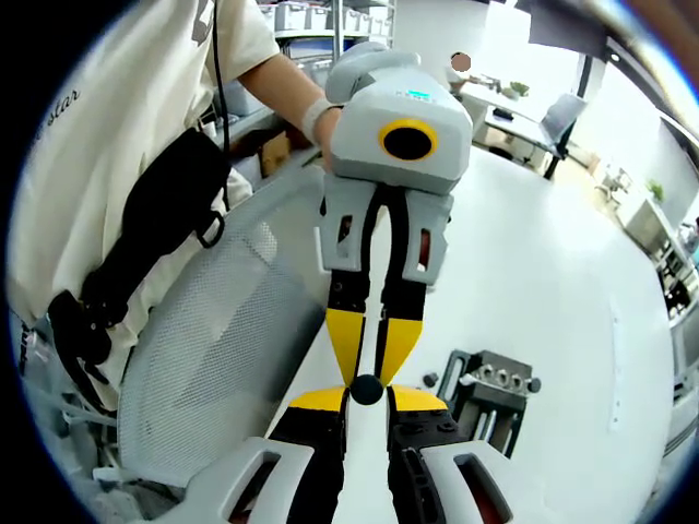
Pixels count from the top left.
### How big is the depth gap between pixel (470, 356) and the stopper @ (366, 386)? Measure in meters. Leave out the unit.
0.153

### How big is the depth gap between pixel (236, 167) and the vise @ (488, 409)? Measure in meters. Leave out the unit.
1.011

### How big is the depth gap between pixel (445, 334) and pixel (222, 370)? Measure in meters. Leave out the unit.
0.078

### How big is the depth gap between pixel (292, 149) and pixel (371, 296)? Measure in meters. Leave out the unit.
1.347

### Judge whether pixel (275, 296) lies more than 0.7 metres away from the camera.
nope

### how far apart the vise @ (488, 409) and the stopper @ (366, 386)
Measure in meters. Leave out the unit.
0.200

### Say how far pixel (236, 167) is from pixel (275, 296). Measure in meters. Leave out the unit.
1.369

